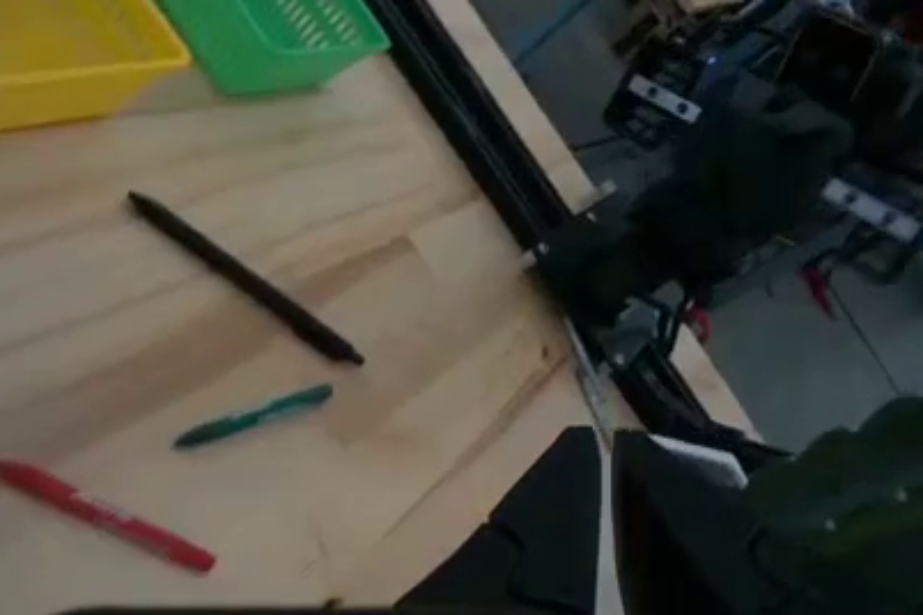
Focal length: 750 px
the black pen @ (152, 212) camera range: 0.368m.
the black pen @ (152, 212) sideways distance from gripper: Left by 0.205m.
